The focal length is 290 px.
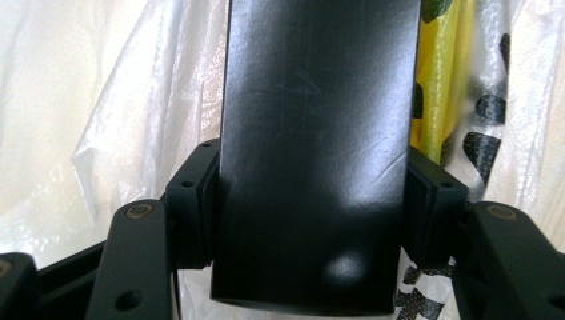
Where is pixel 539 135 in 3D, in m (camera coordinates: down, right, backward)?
(-0.011, 0.109, -0.122)

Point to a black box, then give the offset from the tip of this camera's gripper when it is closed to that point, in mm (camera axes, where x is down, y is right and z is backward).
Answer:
[313,146], offset (-6, -1, 31)

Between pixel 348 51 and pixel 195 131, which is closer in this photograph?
pixel 348 51

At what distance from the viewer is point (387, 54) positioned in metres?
0.079

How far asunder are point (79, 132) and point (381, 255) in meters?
0.137

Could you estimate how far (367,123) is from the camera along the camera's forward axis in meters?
0.080

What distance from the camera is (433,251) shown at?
0.078 meters

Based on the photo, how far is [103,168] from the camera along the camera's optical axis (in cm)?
13.2

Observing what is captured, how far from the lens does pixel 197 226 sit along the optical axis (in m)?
0.076

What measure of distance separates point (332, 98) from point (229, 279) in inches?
2.26

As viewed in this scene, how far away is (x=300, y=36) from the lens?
80 millimetres

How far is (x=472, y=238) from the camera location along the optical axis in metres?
0.068

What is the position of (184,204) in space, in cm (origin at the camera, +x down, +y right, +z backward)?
(1.1, -2.5, -7.4)

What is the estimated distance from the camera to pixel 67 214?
0.134 m

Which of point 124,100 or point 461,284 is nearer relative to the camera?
point 461,284

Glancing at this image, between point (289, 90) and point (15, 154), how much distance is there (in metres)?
0.138
